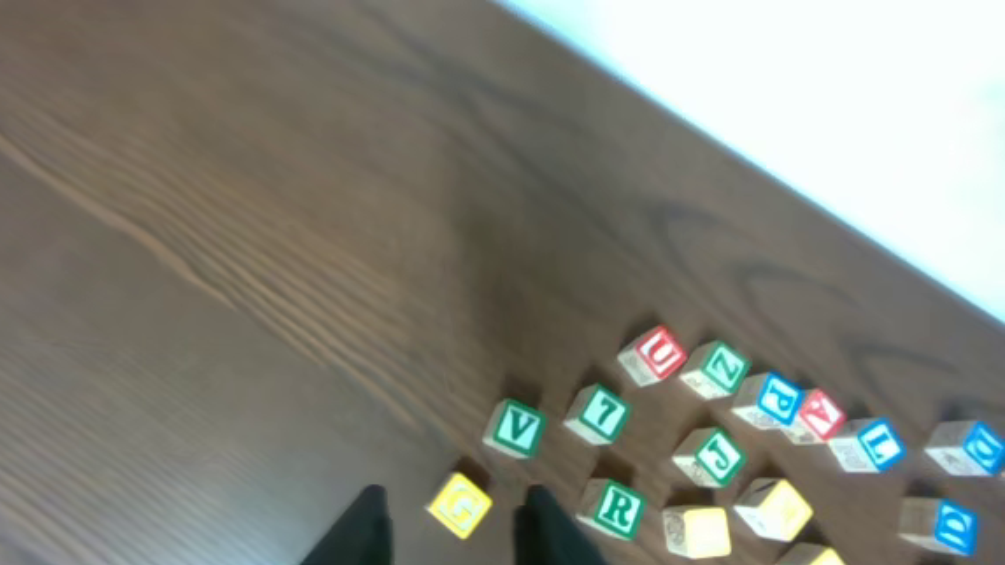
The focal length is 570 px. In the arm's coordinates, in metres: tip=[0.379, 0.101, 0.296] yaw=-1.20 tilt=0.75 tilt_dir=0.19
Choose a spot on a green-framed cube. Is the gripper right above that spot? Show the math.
Green-framed cube: at (597, 414)
Where the gripper would land: (370, 490)
Gap right in the image ≈ 0.148 m
Gap up in the image ≈ 0.050 m
Image right, in the arm's axes = (cos(yaw), sin(yaw)) = (cos(-1.20), sin(-1.20)) = (0.362, -0.932)
Image up, in the arm's axes = (-sin(yaw), cos(yaw)) = (0.932, 0.362)
Move = gap right × image right + gap up × image up = 0.148 × (0.362, -0.932) + 0.050 × (0.932, 0.362) = (0.100, -0.120) m
Goal = tip + move = (0.379, 0.101) + (0.100, -0.120) = (0.479, -0.019) m
Length of the move = √(0.100² + (-0.120)²) = 0.156 m
Lined up (within 0.02 m)? 0.156 ≥ 0.02, so no
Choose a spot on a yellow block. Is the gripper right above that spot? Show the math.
Yellow block: at (462, 506)
Where the gripper would land: (370, 490)
Gap right in the image ≈ 0.057 m
Gap up in the image ≈ -0.009 m
Image right, in the arm's axes = (cos(yaw), sin(yaw)) = (cos(-1.20), sin(-1.20)) = (0.362, -0.932)
Image up, in the arm's axes = (-sin(yaw), cos(yaw)) = (0.932, 0.362)
Move = gap right × image right + gap up × image up = 0.057 × (0.362, -0.932) + (-0.009) × (0.932, 0.362) = (0.012, -0.056) m
Goal = tip + move = (0.379, 0.101) + (0.012, -0.056) = (0.391, 0.045) m
Length of the move = √(0.012² + (-0.056)²) = 0.057 m
Lined up (within 0.02 m)? 0.057 ≥ 0.02, so no
